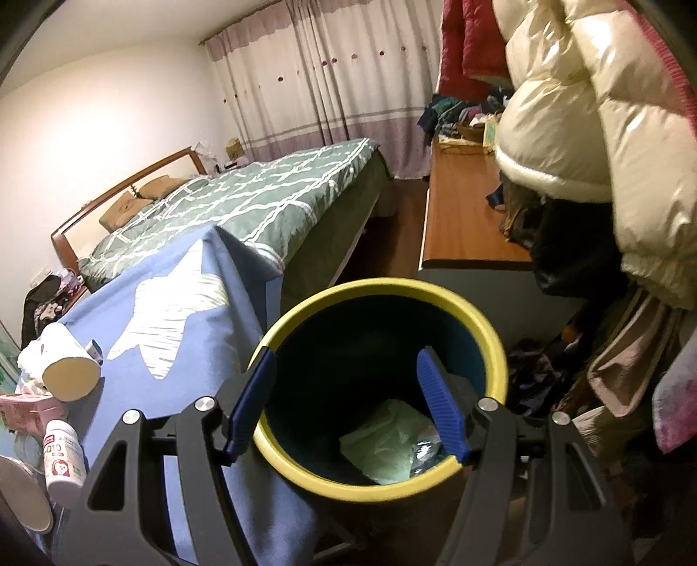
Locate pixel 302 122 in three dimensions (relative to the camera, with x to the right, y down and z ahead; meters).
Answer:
(-0.483, -1.839, 2.606)

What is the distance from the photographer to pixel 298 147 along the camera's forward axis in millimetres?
2804

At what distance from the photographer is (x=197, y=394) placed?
17.2 centimetres

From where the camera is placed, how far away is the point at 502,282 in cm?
49.5

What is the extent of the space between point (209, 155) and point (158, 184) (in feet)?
3.15

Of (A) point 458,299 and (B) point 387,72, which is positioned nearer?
(A) point 458,299

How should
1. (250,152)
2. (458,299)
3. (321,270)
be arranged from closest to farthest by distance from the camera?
(458,299), (321,270), (250,152)

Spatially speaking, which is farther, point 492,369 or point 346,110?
point 346,110

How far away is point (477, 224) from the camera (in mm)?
605

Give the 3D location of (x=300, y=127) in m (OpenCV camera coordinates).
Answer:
(-0.506, -1.796, 2.645)

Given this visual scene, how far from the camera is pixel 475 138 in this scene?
1.33 m

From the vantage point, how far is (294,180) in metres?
1.25

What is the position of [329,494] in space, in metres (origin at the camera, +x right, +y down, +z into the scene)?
(-0.011, 0.140, 0.137)

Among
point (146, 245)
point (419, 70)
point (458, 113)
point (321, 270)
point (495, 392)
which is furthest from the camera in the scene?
point (419, 70)

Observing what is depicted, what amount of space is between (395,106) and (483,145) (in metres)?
1.42

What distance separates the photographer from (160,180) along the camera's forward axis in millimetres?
2054

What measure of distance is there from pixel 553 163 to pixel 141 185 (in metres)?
2.96

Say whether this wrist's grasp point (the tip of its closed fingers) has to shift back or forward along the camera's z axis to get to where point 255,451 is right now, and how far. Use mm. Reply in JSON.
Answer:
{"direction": "forward", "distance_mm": 37}

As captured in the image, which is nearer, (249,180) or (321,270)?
(321,270)

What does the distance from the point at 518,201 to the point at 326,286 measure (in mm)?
786

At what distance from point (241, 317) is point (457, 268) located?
0.42 m

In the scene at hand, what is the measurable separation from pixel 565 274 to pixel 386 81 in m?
2.73

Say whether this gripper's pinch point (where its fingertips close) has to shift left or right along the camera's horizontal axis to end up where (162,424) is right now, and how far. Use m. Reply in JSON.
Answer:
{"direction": "left", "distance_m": 0.059}

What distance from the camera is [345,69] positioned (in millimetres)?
2094

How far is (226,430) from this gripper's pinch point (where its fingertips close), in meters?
0.08

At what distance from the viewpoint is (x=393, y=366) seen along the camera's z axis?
0.36 metres

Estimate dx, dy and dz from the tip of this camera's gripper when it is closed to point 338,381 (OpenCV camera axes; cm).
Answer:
(-1.0, 9.5, 22.1)
